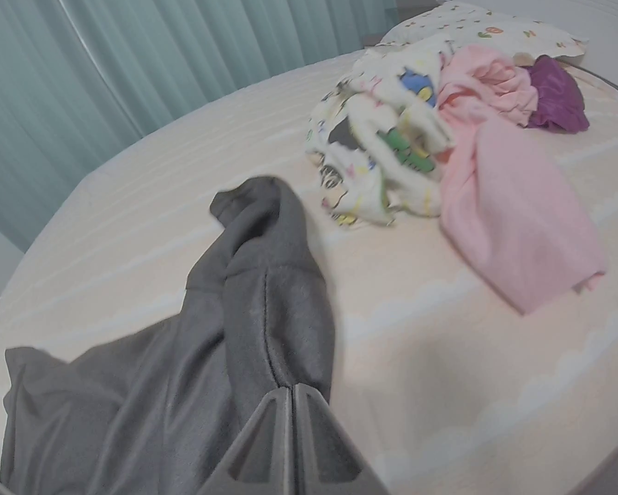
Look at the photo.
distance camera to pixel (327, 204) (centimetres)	19
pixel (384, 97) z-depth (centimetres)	16
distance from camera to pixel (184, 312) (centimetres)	15
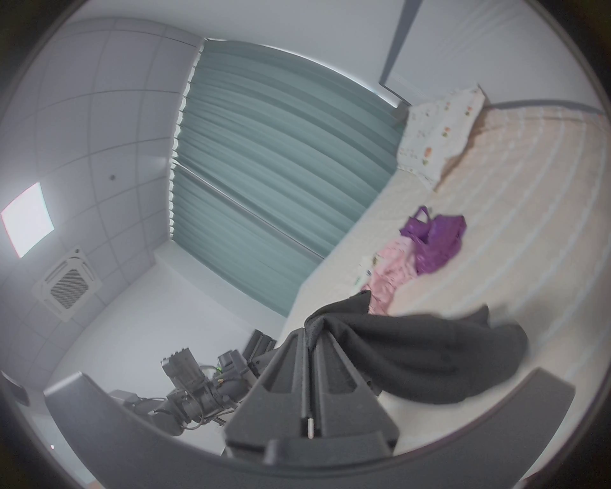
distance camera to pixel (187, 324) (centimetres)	219
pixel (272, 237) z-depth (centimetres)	206
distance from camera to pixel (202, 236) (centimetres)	242
